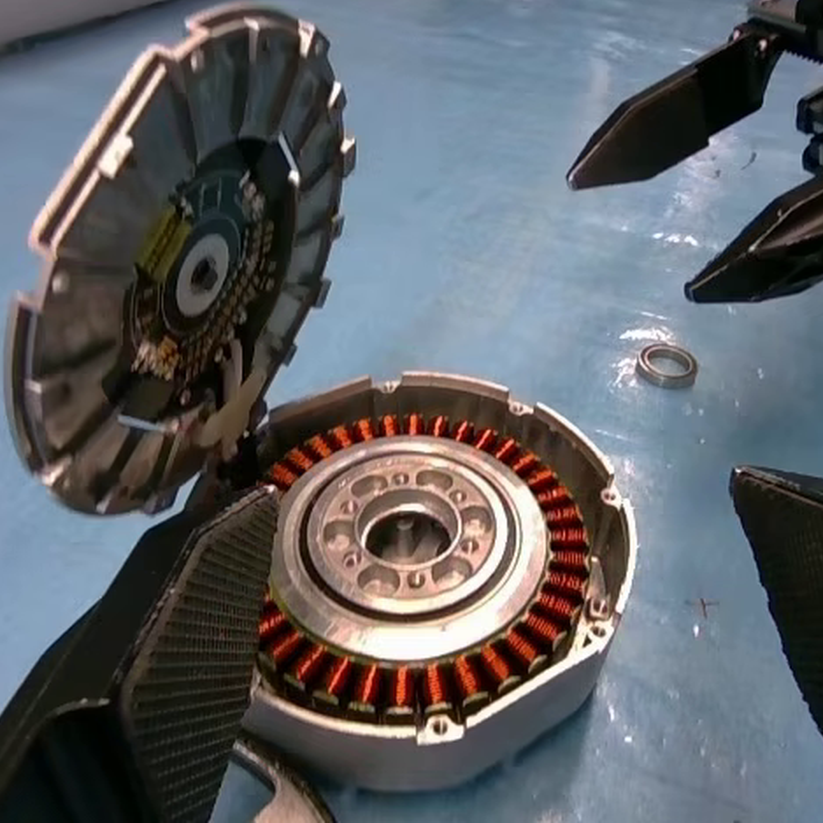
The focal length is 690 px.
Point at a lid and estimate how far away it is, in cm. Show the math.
Location: (183, 236)
Edges: (51, 488), (311, 26)
Size in pixels = √((311 - 51)² + (488 - 26)²) = 530 px
True size ≈ 8.4 cm
Distance = focal length · true size / size in pixels = 690 · 8.4 / 530 = 10.9 cm
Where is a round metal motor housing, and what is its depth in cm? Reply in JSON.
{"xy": [393, 616], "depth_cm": 13.4}
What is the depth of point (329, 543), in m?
0.148
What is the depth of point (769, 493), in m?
0.095
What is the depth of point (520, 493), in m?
0.157
